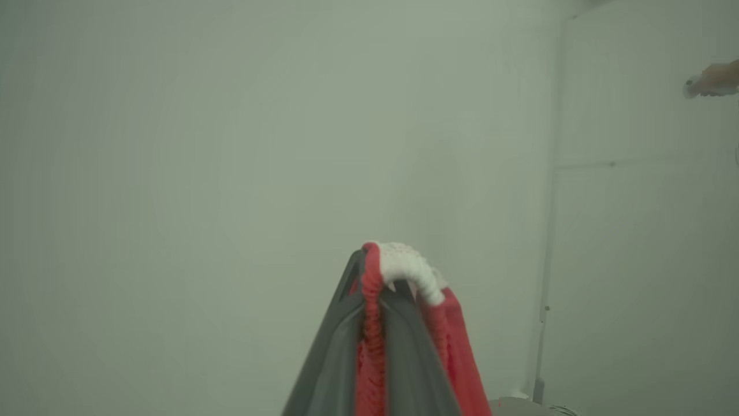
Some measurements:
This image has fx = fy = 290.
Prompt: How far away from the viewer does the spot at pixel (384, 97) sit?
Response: 56.6 centimetres.

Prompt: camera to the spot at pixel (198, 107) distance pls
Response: 38.8 centimetres.

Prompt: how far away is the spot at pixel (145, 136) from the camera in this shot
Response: 35.3 centimetres.

